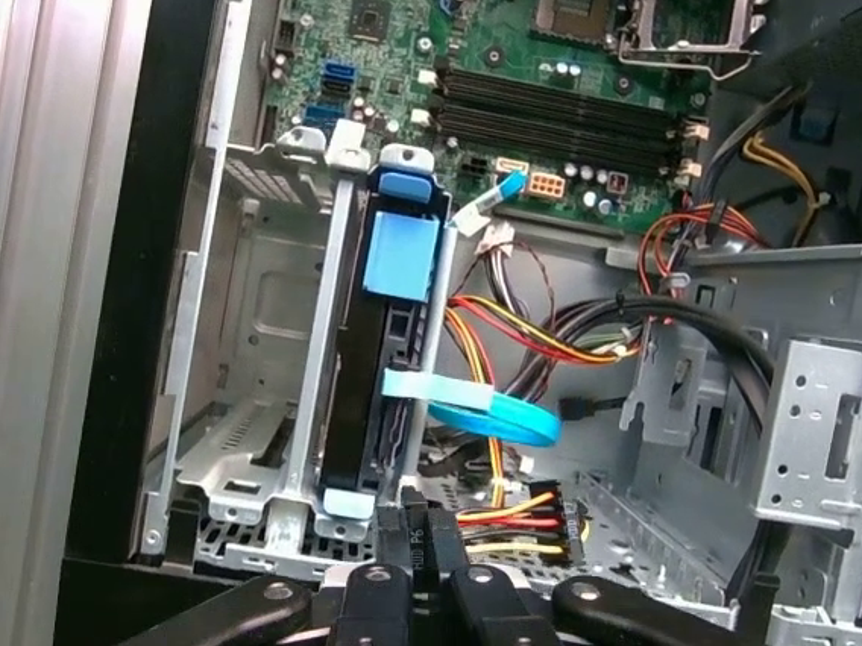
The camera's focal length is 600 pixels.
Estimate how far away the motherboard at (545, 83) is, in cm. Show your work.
Physical size: about 24.7 cm
Endpoints: (269, 83), (710, 83)
Apparent size = 710 - 269 = 441 px
Distance from the camera = focal length * physical size / apparent size = 600 * 24.7 / 441 = 33.6 cm
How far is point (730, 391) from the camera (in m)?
0.346
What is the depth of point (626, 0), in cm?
33.3
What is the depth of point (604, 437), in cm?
36.2
